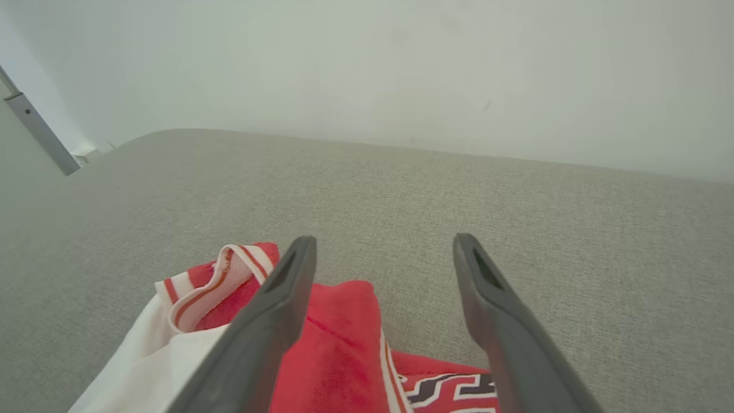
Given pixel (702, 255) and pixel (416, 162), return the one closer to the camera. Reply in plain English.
Pretty sure it's pixel (702, 255).
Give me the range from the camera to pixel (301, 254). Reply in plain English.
Roughly 4.0 inches.
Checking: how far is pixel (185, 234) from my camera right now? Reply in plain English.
I'd say 13.3 inches.
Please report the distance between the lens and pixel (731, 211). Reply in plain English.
9.8 inches, roughly.
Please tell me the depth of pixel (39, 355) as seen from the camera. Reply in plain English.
Close to 10.3 inches.
